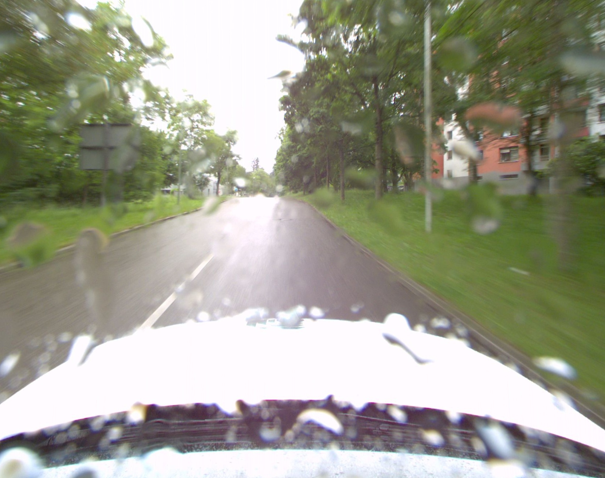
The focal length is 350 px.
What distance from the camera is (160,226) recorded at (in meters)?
13.4

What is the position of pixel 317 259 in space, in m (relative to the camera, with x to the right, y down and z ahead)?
(0.27, 0.40, 7.49)

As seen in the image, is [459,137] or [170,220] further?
[459,137]

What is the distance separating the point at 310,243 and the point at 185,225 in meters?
6.48

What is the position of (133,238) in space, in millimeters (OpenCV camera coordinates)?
(-5065, -19, 10252)

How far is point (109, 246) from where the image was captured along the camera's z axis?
28.6 ft

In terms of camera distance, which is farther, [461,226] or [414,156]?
[414,156]

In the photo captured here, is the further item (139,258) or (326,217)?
(326,217)

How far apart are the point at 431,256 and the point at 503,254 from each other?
1161 millimetres

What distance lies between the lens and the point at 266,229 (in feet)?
40.8

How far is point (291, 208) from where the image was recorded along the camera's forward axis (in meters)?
24.2

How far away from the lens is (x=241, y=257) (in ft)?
24.8

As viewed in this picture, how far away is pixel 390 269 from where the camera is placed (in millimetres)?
6534

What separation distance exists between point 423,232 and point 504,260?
8.99ft

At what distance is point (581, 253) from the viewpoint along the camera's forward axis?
220 inches

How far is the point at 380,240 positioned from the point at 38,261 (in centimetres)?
767

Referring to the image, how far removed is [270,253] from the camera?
792cm

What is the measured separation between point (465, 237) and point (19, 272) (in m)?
9.40

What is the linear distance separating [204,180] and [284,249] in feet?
110

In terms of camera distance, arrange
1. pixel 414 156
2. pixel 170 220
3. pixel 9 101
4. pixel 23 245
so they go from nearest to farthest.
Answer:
pixel 23 245
pixel 9 101
pixel 170 220
pixel 414 156

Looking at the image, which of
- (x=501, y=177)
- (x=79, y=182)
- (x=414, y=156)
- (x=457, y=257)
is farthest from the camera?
(x=501, y=177)

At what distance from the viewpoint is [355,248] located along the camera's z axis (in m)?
8.76

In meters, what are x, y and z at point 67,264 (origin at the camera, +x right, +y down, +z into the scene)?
(-4.61, 0.51, 6.66)
